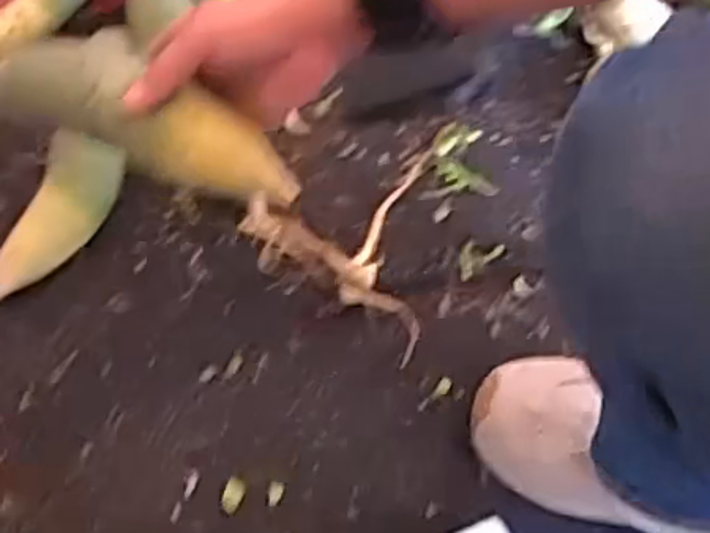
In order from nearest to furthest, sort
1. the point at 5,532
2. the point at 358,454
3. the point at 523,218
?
the point at 5,532 < the point at 358,454 < the point at 523,218

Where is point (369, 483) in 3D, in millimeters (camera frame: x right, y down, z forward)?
(9, 150, 617)

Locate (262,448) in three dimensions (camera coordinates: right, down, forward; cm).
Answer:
(-6.5, 12.8, 61.7)

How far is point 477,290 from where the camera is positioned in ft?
2.214

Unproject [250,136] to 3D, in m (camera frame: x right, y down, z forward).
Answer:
(-0.060, -0.074, 0.495)

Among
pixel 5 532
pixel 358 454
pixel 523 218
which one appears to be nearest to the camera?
pixel 5 532

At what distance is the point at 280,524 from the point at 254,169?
251 mm

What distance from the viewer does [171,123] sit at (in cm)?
47.9

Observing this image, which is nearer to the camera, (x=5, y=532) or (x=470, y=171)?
(x=5, y=532)

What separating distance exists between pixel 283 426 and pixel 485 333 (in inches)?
6.49

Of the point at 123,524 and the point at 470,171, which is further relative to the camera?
the point at 470,171

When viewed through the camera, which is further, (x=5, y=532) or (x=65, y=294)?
(x=65, y=294)

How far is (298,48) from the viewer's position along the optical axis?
466 mm

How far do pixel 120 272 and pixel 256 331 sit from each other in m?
0.112

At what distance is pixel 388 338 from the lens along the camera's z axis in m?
0.653

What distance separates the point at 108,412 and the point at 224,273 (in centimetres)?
13.4

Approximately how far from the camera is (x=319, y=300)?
651 millimetres

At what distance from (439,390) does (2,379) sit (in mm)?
312

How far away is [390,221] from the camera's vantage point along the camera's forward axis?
67.9cm

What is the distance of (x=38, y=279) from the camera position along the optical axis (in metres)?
0.619

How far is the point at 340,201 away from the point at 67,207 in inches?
8.19

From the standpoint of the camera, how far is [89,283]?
0.635 m

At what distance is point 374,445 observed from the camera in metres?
0.626
